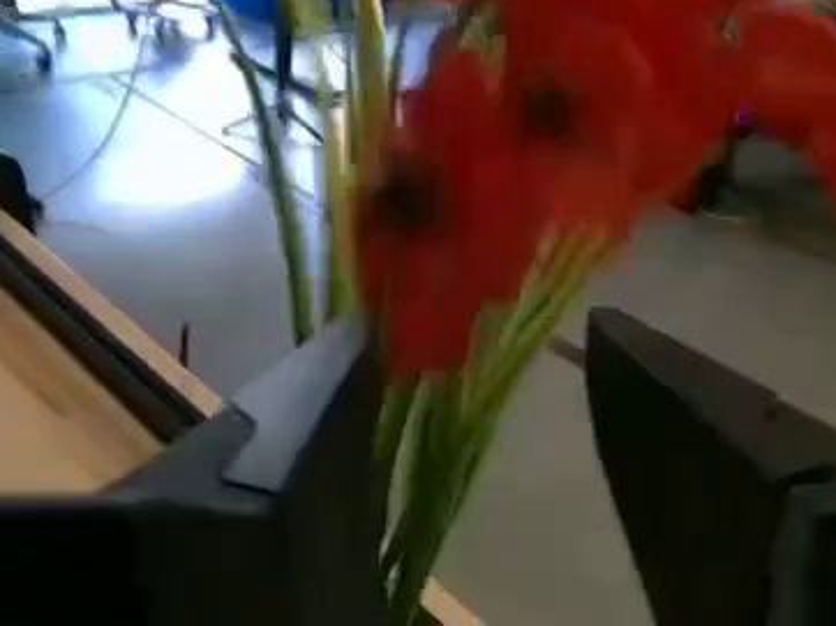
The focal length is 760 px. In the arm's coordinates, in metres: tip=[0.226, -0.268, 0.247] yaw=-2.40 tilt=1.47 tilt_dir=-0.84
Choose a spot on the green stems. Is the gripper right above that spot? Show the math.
Green stems: pixel (442, 407)
Where the gripper would land: (495, 340)
Error right in the picture ≈ -0.006 m
Error up in the picture ≈ -0.002 m
Picture right, in the arm's axes = (cos(yaw), sin(yaw)) = (cos(-2.40), sin(-2.40)) = (-0.737, -0.675)
Picture up, in the arm's axes = (-sin(yaw), cos(yaw)) = (0.675, -0.737)
Move = error right * picture right + error up * picture up = -0.006 * (-0.737, -0.675) + (-0.002) * (0.675, -0.737) = (0.003, 0.006) m
Target = tip + move = (0.226, -0.268) + (0.003, 0.006) = (0.229, -0.262) m
Distance to move = sqrt(0.003^2 + 0.006^2) = 0.007 m
Lined up (within 0.02 m)? 0.007 < 0.02, so yes
